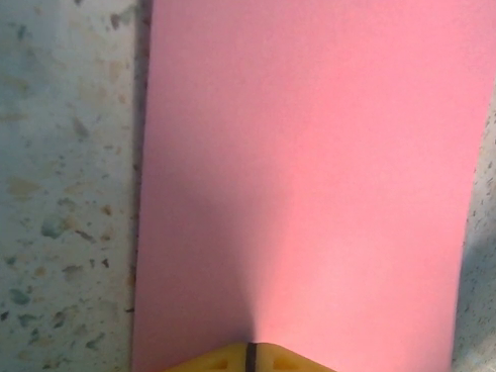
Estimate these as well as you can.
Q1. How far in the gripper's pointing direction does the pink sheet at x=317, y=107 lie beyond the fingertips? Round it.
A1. roughly 1 centimetre

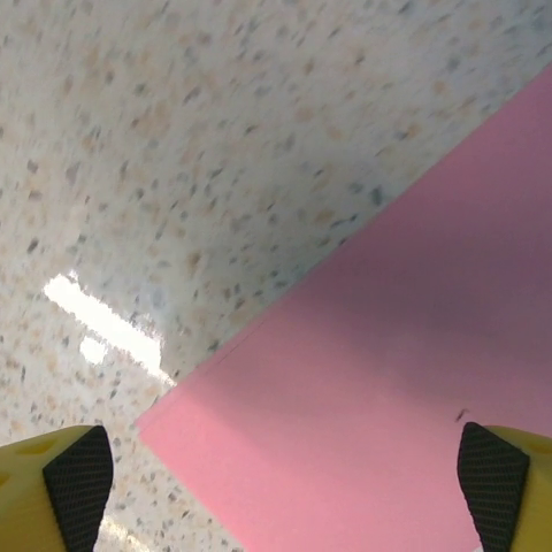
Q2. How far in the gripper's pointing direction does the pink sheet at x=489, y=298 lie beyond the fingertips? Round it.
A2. roughly 4 centimetres

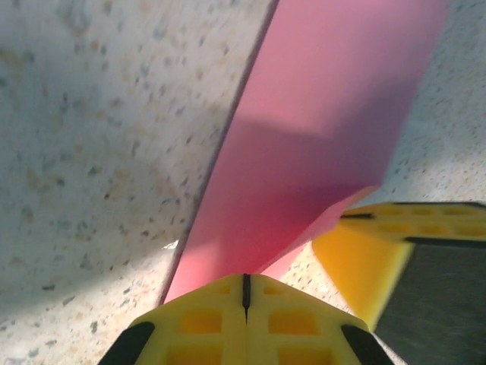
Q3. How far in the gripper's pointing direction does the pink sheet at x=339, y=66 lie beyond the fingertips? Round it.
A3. roughly 7 centimetres

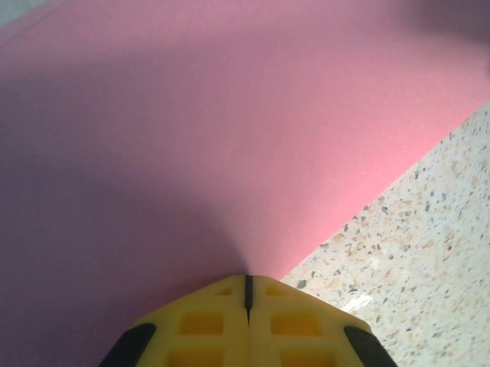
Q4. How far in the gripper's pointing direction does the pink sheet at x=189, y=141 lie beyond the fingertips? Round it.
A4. roughly 1 centimetre

